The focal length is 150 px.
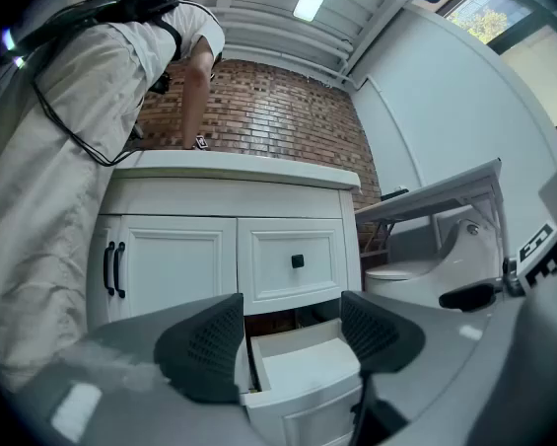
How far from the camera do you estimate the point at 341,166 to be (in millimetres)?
986

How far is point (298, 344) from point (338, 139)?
4.196 feet

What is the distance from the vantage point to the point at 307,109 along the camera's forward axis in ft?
3.34

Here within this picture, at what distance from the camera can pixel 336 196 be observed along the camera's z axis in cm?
41.4

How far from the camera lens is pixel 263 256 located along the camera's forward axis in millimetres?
338

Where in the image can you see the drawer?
[301, 377]

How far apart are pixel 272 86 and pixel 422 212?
1.42 meters

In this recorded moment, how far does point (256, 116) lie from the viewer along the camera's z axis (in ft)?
2.97

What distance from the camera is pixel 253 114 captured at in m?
0.90

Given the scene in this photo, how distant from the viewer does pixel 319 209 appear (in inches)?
15.44

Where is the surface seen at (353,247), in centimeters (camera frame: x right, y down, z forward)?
(21.6, 7.2, 39.9)

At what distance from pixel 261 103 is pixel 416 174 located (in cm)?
123.8

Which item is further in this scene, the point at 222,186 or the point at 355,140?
the point at 355,140

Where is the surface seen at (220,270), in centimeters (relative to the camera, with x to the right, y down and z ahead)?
(-12.7, 10.5, 30.8)

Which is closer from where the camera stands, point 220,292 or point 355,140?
point 220,292

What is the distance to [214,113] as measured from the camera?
0.84 metres

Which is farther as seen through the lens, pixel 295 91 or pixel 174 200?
pixel 295 91

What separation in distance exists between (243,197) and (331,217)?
0.794ft
